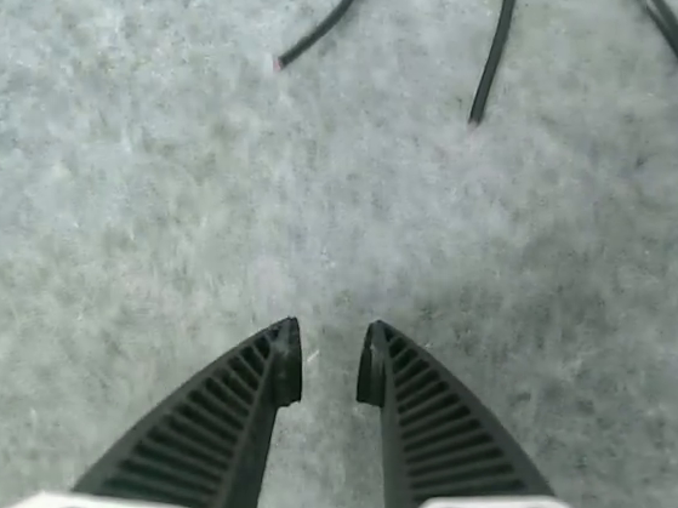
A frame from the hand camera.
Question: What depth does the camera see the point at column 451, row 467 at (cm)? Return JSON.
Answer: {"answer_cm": 9.0}

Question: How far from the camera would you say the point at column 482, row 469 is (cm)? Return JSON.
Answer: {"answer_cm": 8.9}

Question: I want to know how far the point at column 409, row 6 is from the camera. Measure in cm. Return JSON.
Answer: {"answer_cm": 19.0}

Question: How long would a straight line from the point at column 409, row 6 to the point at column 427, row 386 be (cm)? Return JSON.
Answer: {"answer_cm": 13.8}

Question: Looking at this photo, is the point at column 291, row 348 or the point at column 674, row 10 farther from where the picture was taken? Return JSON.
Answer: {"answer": "point at column 674, row 10"}

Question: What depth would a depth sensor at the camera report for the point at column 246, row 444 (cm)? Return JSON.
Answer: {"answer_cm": 9.7}

